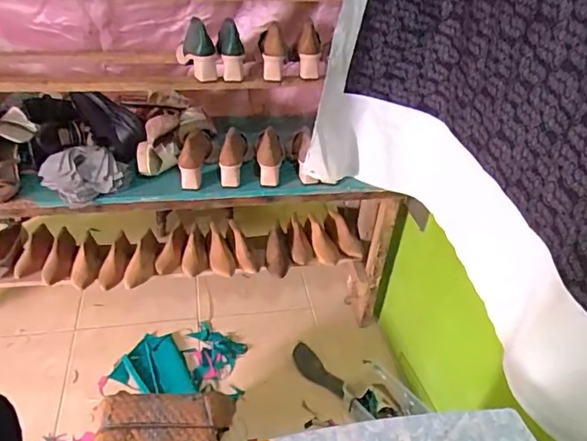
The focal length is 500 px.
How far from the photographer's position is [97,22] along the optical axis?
1.473m

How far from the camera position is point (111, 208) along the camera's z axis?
128.8 centimetres

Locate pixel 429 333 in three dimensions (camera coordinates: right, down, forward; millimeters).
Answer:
(472, 391, 1739)

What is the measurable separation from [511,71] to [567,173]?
10.52 inches

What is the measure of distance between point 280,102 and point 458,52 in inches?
25.71

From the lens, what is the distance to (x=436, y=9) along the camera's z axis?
1182 millimetres

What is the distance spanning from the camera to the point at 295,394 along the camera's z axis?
155.2 centimetres

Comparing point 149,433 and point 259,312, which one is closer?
point 149,433

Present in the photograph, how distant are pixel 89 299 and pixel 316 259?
2.808 ft

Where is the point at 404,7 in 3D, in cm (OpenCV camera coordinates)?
(25.9, -49.5, 116.9)

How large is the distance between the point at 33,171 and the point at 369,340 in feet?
4.027

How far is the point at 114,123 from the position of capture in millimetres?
1333

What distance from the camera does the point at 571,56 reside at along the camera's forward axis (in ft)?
2.639

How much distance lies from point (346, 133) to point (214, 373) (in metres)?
0.852

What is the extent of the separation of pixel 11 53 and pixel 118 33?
0.301 m

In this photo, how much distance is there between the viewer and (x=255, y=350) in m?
1.683

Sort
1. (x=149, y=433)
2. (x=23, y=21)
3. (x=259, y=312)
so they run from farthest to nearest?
(x=259, y=312), (x=23, y=21), (x=149, y=433)

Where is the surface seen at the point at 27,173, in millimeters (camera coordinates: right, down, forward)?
(-669, -118, 1267)

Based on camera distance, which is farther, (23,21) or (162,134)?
(23,21)

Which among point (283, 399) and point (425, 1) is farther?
point (283, 399)

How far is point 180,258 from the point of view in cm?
166.4

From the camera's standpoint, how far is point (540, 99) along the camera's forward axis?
878 millimetres

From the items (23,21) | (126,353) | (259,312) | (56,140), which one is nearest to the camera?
(56,140)
